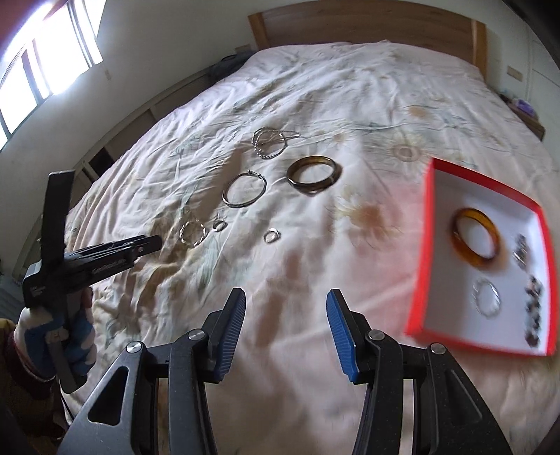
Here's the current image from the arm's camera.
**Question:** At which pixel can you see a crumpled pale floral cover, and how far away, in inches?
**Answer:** [350, 87], 19.2 inches

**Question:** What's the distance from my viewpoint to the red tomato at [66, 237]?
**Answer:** no red tomato in view

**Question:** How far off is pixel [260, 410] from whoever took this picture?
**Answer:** around 5.7 inches

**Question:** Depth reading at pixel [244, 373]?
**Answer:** around 6.5 inches

